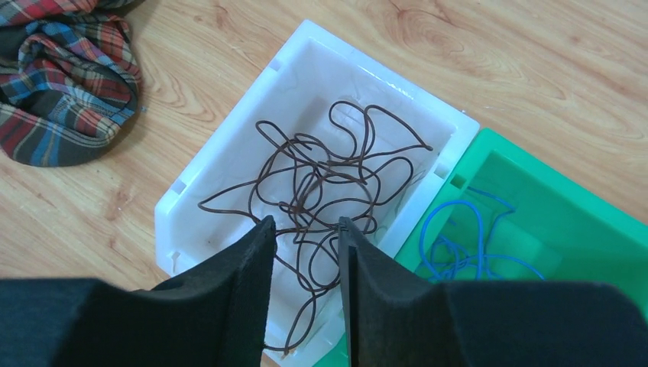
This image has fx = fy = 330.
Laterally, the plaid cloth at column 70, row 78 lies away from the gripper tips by seven inches to the left.
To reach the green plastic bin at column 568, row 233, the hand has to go right.
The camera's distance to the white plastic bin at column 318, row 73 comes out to nine inches.
